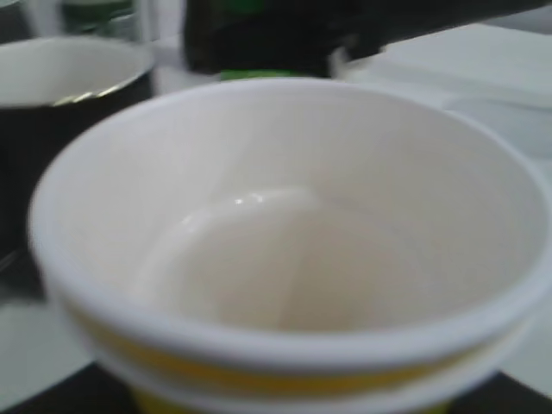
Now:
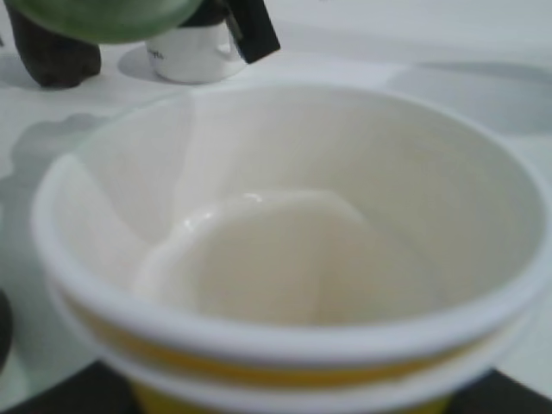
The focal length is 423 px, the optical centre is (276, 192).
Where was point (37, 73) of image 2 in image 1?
[196, 55]
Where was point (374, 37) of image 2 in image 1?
[484, 74]
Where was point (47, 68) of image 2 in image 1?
[205, 51]
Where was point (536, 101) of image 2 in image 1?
out of view
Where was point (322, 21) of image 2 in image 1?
[434, 56]
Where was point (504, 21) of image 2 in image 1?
out of view
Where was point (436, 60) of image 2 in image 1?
[543, 99]
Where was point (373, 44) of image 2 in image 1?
[482, 79]
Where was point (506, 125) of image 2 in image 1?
out of view
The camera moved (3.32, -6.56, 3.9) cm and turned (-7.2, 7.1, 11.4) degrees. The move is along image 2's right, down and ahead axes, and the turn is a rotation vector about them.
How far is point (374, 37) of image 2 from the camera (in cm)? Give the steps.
Same point in image 1: (484, 74)
Lens distortion: small
Without the rotation = (484, 74) rotated by (7.2, -7.1, -11.4) degrees = (399, -12)
Disparity in y = -12 - 37 = -49 px
Pixels from centre = -12 - 192 = -204 px
Depth = (focal length * move down - pixels from centre * move ahead) / disparity = (423 * (-6.56) - (-204) * 3.9) / (-49) = (-2774.88 - (-795.6)) / (-49) = -1979.28 / (-49) = 40.4 cm
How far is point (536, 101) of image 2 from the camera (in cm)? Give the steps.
Same point in image 1: out of view, so can't triangulate
Estimated depth ~ 30.6 cm
